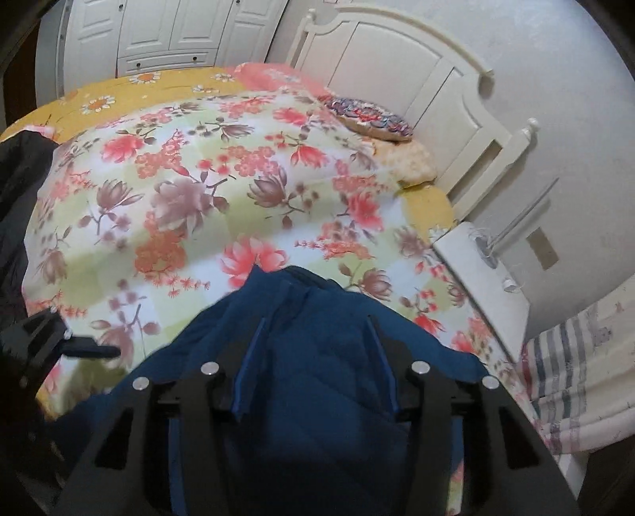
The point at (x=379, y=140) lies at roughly 81 centimetres from the camera.
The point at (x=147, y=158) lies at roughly 26 centimetres from the camera.
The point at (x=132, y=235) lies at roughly 21 centimetres from the camera.
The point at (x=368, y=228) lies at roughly 40 centimetres from the camera.
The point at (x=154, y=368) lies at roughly 14 centimetres from the camera.
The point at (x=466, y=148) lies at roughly 82 centimetres from the camera.
